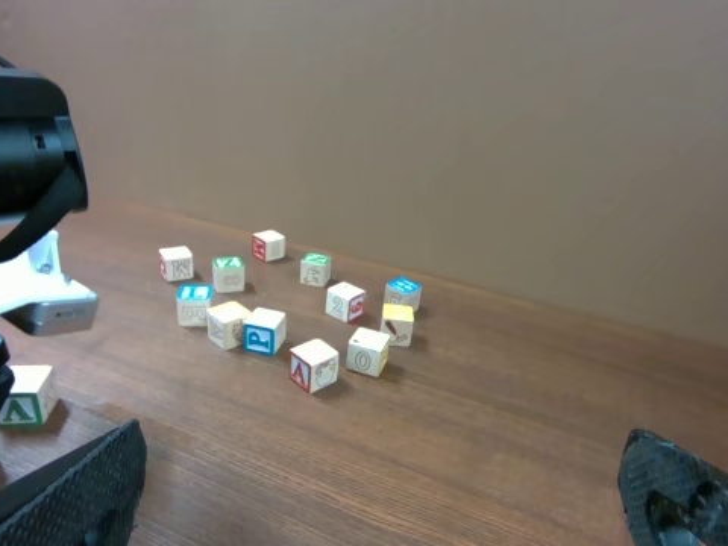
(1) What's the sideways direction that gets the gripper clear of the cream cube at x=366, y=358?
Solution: right
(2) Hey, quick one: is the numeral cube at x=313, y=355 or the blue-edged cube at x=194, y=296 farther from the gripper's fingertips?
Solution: the blue-edged cube
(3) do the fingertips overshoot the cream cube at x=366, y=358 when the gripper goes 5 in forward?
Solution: no
